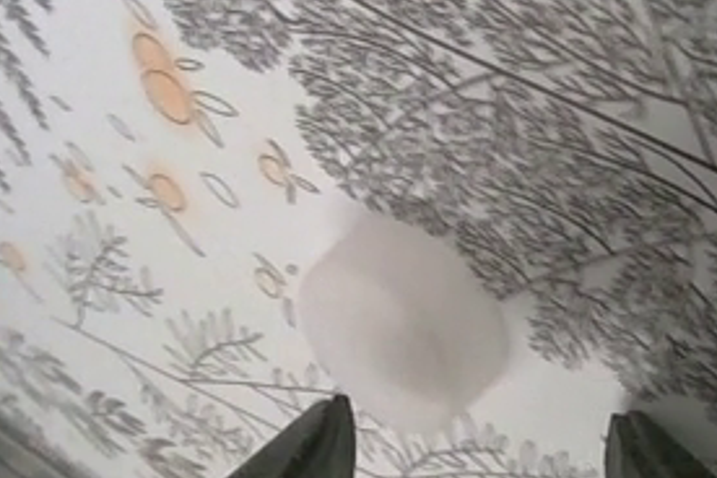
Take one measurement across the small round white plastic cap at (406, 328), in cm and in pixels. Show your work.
Physical size ≈ 3.5 cm
Edges: (328, 250), (477, 399)
Size in the image = √((477 - 328)² + (399 - 250)²) = 211 px
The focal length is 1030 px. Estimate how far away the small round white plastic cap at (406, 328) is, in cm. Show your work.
Distance from the camera = focal length × physical size / size in the image = 1030 × 3.5 / 211 = 17.1 cm
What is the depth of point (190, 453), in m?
0.258
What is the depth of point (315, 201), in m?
0.165
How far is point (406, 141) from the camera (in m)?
0.143
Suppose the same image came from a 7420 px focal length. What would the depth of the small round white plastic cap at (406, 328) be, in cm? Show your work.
Distance from the camera = focal length × physical size / size in the image = 7420 × 3.5 / 211 = 123.1 cm
